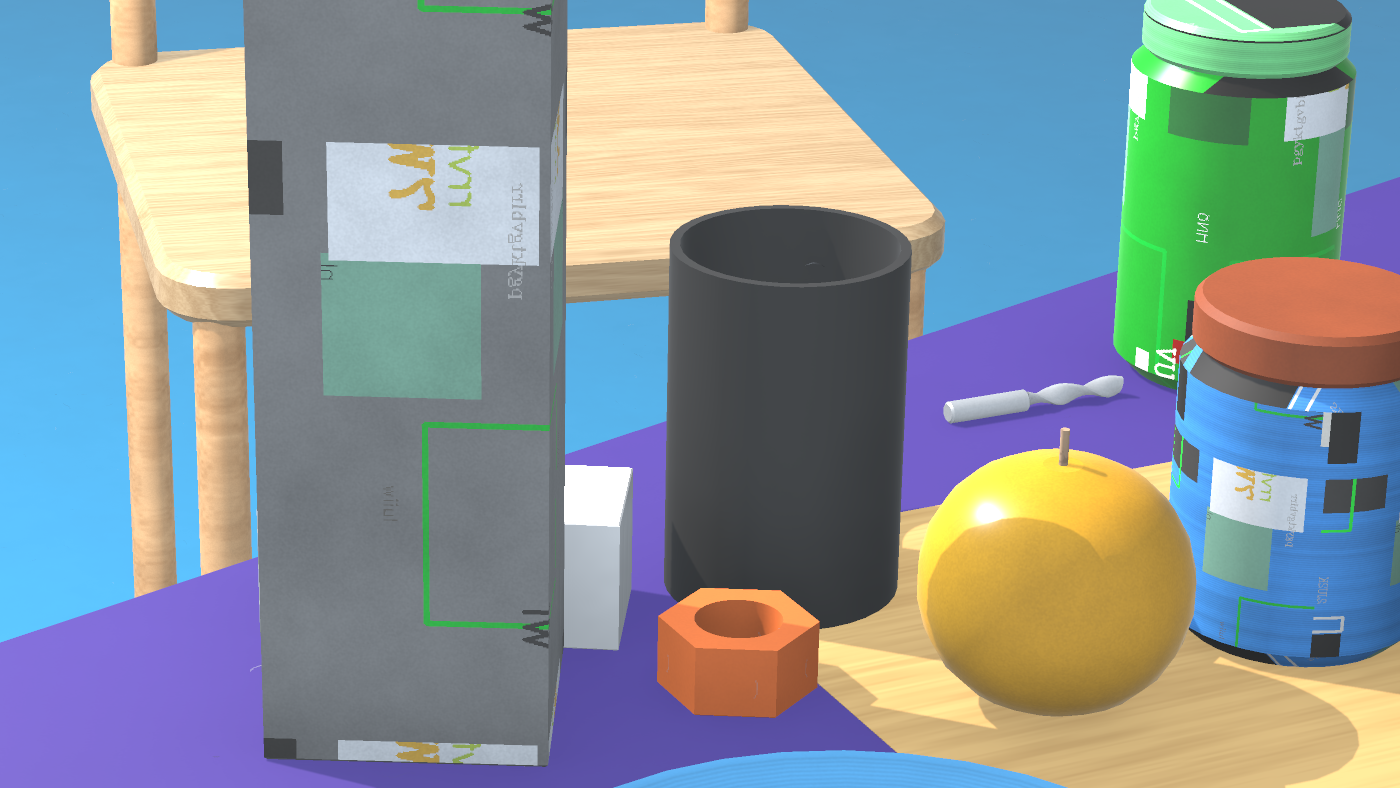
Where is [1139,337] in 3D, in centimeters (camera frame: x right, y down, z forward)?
(14.6, -1.9, 123.8)

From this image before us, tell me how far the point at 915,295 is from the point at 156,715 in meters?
1.100

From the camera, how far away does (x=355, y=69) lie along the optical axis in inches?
35.86

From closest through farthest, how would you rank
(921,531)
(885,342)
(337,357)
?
(337,357) → (885,342) → (921,531)

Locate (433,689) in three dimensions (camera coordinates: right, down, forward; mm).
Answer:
(-70, 77, 974)

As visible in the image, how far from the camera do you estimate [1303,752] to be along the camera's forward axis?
0.998 m

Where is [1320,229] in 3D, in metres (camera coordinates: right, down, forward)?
(0.203, -0.054, 1.216)

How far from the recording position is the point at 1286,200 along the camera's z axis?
1.204 m

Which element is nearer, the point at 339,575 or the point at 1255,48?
the point at 339,575

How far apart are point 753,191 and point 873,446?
105.5cm

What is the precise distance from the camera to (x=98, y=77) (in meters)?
2.278

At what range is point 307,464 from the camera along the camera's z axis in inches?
37.43

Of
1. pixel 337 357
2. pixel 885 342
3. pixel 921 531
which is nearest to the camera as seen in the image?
pixel 337 357

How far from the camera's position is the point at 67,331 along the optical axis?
10.309 ft

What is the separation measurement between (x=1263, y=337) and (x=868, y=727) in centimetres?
15.1

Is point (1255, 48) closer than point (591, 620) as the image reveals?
No

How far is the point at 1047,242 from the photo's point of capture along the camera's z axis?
3397 millimetres

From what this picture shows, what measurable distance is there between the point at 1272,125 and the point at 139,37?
122.5 centimetres

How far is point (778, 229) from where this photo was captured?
108.5 centimetres

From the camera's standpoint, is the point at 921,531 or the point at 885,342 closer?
the point at 885,342

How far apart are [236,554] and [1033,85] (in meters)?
1.964

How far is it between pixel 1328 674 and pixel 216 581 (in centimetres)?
32.1

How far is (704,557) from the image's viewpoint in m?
1.062
